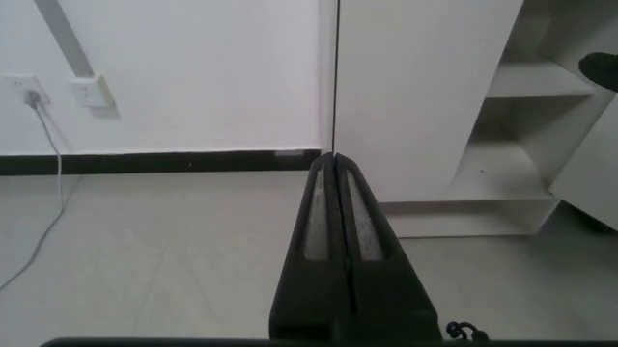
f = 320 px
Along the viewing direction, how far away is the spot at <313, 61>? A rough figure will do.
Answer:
789mm
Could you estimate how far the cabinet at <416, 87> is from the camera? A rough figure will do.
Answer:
538mm
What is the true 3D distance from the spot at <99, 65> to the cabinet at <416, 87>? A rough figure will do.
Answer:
763mm
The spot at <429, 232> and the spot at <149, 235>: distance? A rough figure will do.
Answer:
738mm
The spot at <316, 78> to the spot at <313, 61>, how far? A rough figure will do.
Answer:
45mm
